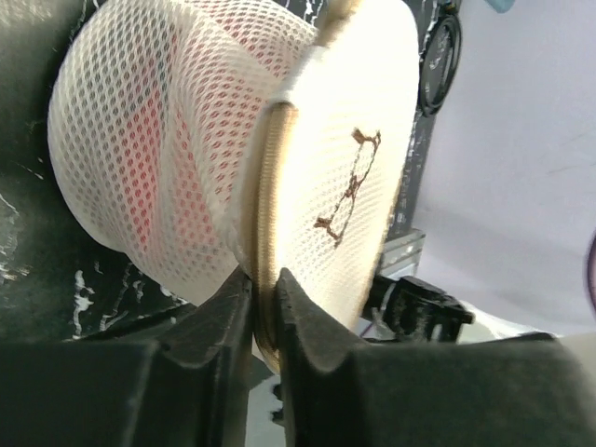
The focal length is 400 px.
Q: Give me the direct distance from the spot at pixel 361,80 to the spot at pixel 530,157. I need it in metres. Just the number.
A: 0.601
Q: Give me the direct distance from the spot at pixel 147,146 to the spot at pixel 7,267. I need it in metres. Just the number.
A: 0.103
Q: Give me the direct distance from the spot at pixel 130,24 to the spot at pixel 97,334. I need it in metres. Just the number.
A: 0.185
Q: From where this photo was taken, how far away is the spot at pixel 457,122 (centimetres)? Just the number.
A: 71.0
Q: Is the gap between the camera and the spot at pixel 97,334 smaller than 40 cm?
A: yes
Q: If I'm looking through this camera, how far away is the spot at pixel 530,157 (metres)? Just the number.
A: 0.656
